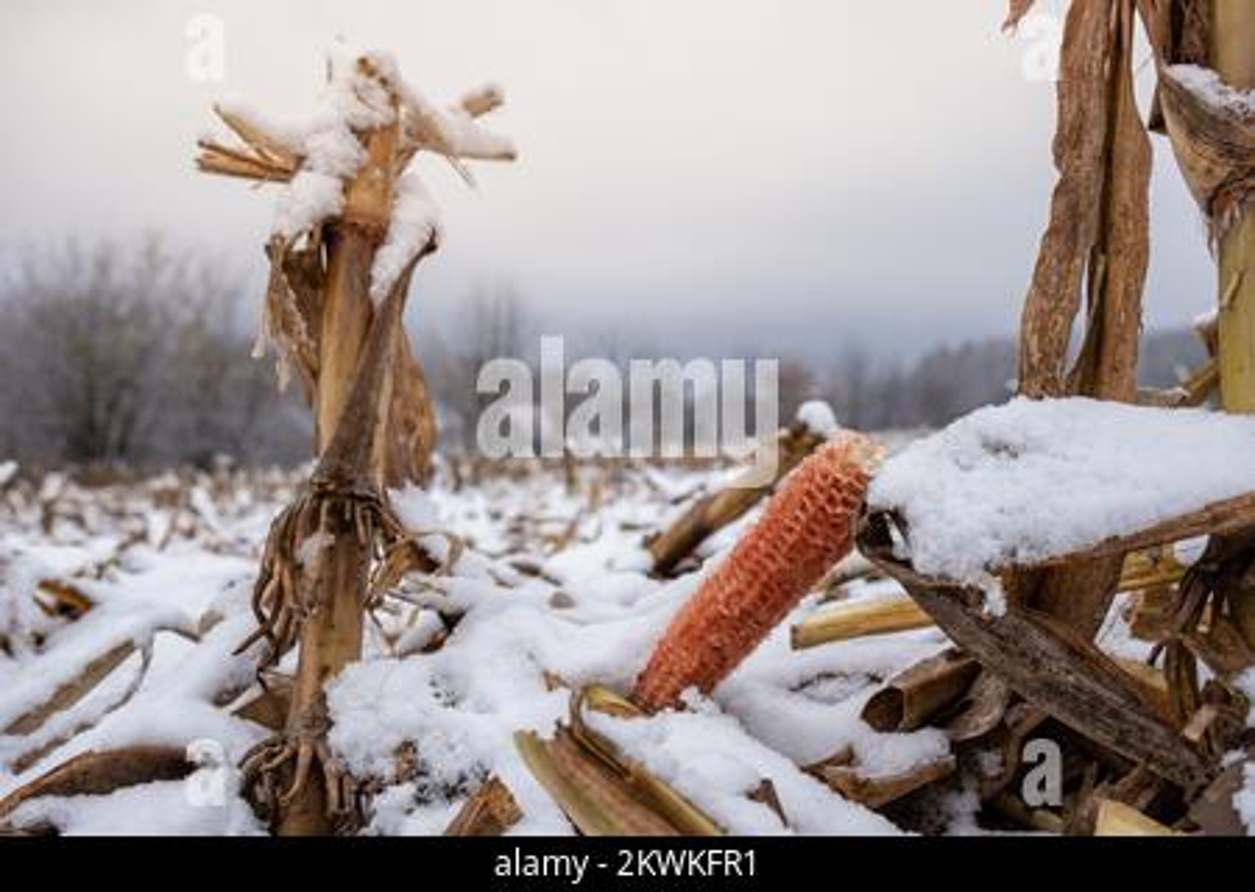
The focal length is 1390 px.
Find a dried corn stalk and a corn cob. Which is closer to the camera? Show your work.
Dried corn stalk: at (344, 388), depth: about 70.2 cm
Corn cob: at (762, 575), depth: about 62.9 cm
Depths: 62.9 < 70.2
Closer to the camera: corn cob
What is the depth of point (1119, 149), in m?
0.64
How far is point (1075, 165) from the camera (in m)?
0.64
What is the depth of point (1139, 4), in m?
0.63
